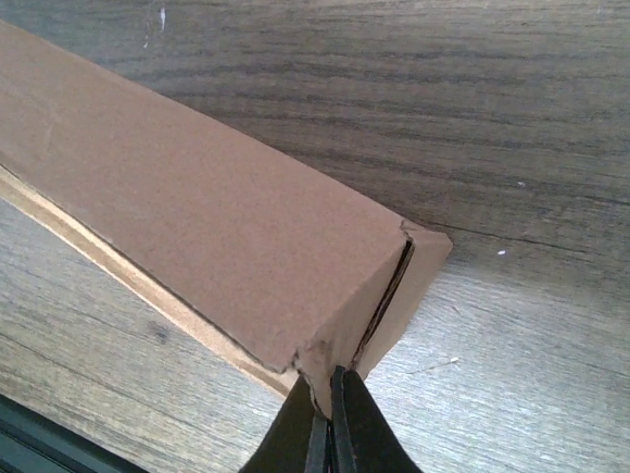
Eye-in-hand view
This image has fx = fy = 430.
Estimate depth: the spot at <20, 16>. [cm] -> 28.1 cm
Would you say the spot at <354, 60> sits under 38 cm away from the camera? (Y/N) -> Y
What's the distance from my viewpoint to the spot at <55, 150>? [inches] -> 4.5 in
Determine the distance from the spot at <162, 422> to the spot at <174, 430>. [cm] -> 0.9 cm
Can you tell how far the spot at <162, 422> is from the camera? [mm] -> 246 mm
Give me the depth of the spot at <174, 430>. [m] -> 0.243 m
